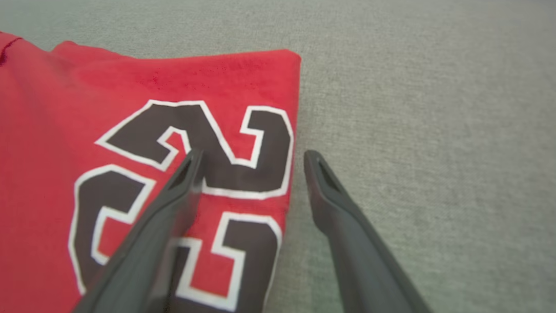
[request] As seen in the photo, which lies farther from the camera: point (x=421, y=238) or point (x=144, y=86)?
[reply] point (x=144, y=86)
[request] Given point (x=470, y=113) and point (x=189, y=101), return the one farther from the camera.
[reply] point (x=470, y=113)
[request] Estimate the real-world distance between the garment at pixel (x=23, y=129) and point (x=421, y=238). Measure in centimeters.
[reply] 18.5 cm
[request] Please determine how far apart point (x=182, y=138) and point (x=189, y=101) are. Measure in centimeters.
[reply] 2.3 cm
[request] Checking: how far is the garment at pixel (x=23, y=129) from my camera right now? Measure in centimeters.
[reply] 10.7 cm
[request] Which is the far one, point (x=407, y=33) or point (x=3, y=85)?
[reply] point (x=407, y=33)
[request] From this vantage point, how far off is point (x=182, y=138)? Measure in centimeters.
[reply] 10.7 cm
